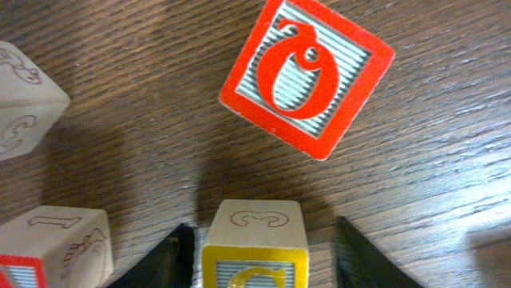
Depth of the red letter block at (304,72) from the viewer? ~5.9 centimeters
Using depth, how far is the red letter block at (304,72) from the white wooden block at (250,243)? ~4.6 centimeters
